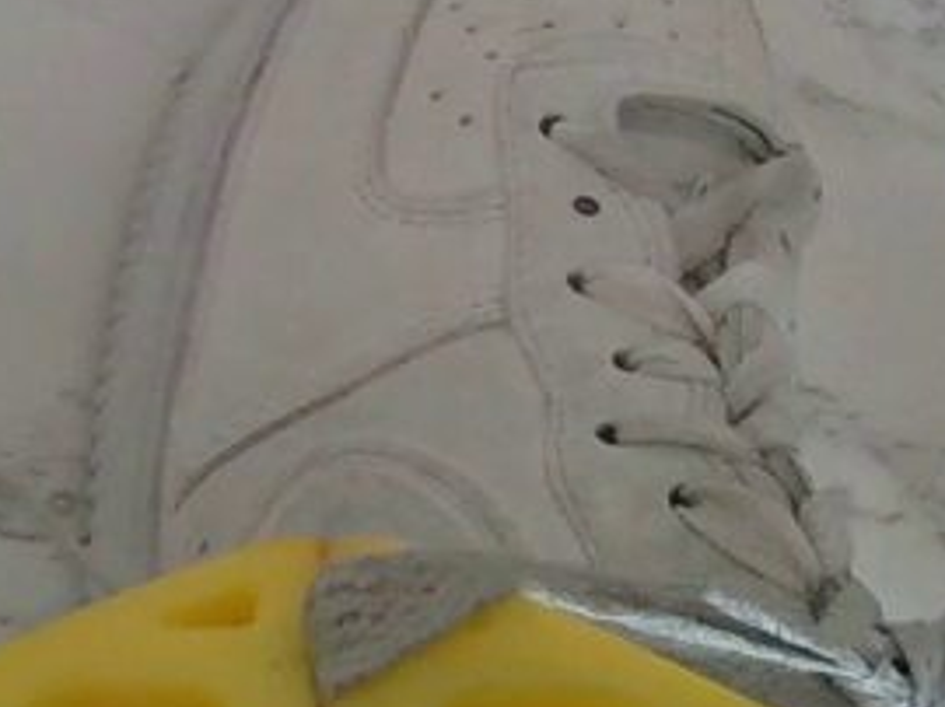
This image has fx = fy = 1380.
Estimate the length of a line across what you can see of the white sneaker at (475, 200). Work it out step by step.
True size: about 10.3 cm
Edge pixels: (144, 189), (809, 213)
Size in the image = sqrt((809 - 144)^2 + (213 - 189)^2) = 665 px
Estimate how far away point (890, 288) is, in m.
0.31
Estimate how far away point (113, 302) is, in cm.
22.3
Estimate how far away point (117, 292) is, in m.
0.22
